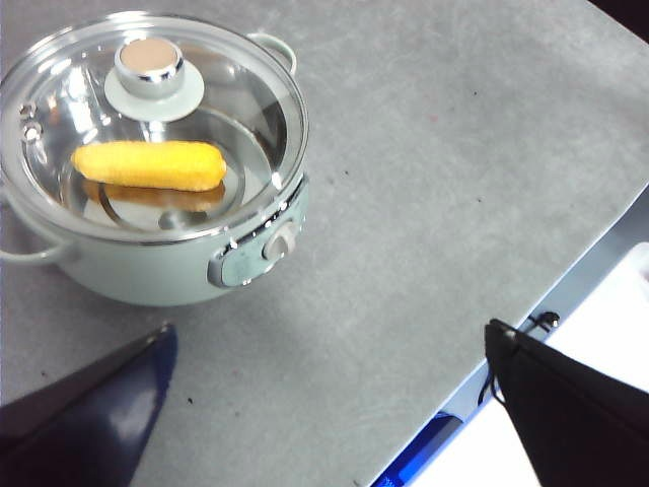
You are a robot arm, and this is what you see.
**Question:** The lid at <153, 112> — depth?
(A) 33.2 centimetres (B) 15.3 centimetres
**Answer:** A

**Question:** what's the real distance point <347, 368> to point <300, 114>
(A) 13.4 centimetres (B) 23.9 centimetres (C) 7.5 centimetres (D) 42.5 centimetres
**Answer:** B

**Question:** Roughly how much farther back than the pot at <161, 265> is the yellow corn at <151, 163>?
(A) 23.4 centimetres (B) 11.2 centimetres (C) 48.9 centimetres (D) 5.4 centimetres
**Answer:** D

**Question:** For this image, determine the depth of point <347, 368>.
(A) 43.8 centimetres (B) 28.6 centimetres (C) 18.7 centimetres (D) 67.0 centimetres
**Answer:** A

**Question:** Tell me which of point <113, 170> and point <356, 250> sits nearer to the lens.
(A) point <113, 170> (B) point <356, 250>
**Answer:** A

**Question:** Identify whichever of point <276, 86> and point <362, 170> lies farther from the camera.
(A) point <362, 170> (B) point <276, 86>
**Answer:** A

